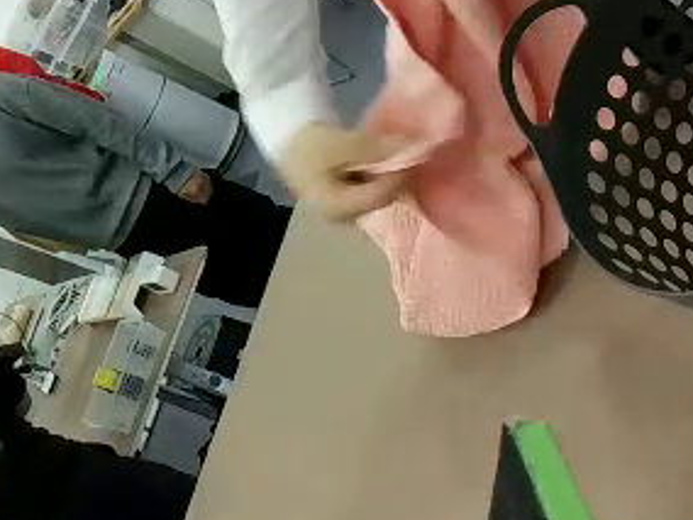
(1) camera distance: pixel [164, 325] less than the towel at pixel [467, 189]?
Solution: no
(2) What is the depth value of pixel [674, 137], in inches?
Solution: 21.5 inches
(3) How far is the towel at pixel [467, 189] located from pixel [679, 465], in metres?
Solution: 0.305 metres
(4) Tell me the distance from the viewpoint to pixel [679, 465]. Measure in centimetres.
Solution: 58.8 centimetres
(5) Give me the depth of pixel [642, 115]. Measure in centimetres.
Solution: 53.5 centimetres
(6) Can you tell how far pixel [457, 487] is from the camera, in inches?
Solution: 30.7 inches
